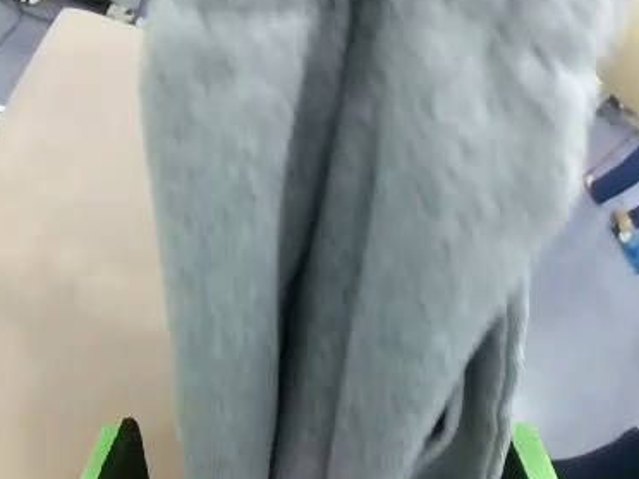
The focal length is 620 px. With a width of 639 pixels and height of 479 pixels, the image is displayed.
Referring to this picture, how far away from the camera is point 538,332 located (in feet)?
7.470

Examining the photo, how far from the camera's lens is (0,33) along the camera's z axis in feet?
6.440

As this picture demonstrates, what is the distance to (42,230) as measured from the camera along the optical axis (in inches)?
20.19

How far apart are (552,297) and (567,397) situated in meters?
0.493

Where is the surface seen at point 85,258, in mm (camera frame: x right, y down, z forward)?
(-205, 15, 518)

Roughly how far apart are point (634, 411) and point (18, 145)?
97.47 inches

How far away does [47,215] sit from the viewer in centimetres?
52.6

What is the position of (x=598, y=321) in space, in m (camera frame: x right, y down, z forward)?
(1.229, 0.355, 2.535)

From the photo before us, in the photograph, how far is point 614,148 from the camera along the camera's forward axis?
390.6 centimetres

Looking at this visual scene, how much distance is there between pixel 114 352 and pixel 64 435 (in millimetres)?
85

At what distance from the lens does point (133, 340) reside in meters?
0.491

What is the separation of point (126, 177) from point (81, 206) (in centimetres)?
6.4

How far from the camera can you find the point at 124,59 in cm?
71.8

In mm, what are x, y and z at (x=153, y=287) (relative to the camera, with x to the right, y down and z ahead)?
(-147, 42, 536)

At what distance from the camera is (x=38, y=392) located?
42.3 cm

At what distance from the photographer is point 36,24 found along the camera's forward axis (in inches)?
81.98
